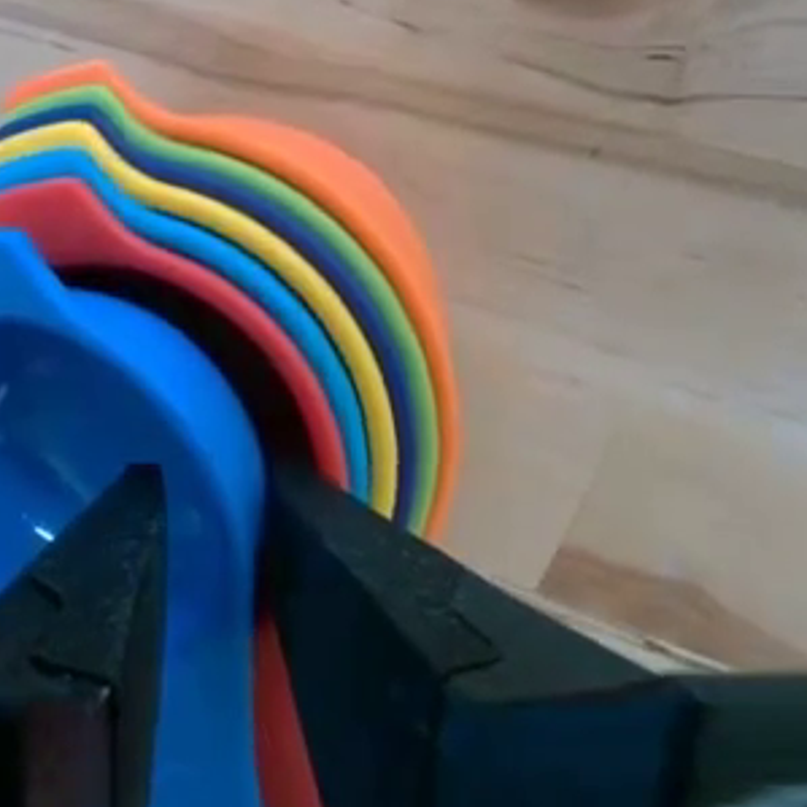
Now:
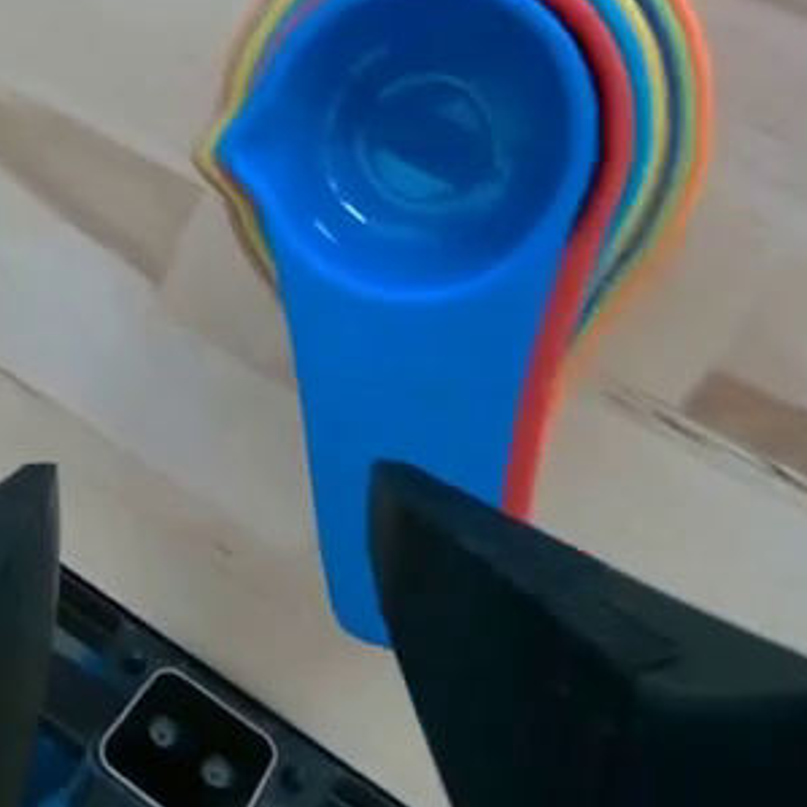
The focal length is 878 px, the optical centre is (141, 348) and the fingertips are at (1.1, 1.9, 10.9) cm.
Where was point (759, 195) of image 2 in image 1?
[577, 357]
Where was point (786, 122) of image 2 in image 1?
[582, 275]
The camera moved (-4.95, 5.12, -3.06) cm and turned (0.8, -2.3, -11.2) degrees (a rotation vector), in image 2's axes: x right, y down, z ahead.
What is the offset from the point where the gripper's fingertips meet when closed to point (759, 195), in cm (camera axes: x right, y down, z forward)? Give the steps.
Same point in image 1: (577, 357)
Lens distortion: small
Corrected for the turn = (577, 357) rotated by (-0.8, 2.3, 11.2) degrees = (610, 459)
Shift in y = 459 - 195 = 264 px
Pixels from centre = 459 - 348 = 111 px
Depth = (focal length * move down - pixels from centre * move ahead) / shift = (878 * 5.12 - 111 * (-3.06)) / 264 = (4495.36 - (-339.66)) / 264 = 4835.02 / 264 = 18.3 cm
Right of the camera = (x - centre x) * depth / focal length = (759 - 141) * 18.3 / 878 = 12.9 cm
Down from the camera = (y - centre y) * depth / focal length = (195 - 348) * 18.3 / 878 = -3.2 cm
Offset = (right, down, depth) - fingertips = (12.9, -3.2, 18.3) - (1.1, 1.9, 10.9) = (11.8, -5.1, 7.4) cm
Between the fingers? no
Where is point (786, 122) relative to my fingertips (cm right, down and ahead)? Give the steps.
Same point in image 1: (582, 275)
Lens distortion: small
Corrected for the turn = (582, 275) rotated by (-0.8, 2.3, 11.2) degrees = (631, 378)
Shift in y = 378 - 122 = 256 px
Pixels from centre = 378 - 348 = 30 px
Depth = (focal length * move down - pixels from centre * move ahead) / shift = (878 * 5.12 - 30 * (-3.06)) / 256 = (4495.36 - (-91.8)) / 256 = 4587.16 / 256 = 17.9 cm
Right of the camera ~ 13.3 cm
Down from the camera ~ -4.7 cm
Offset = (right, down, depth) - fingertips = (13.3, -4.7, 17.9) - (1.1, 1.9, 10.9) = (12.2, -6.6, 7.0) cm
Between the fingers? no
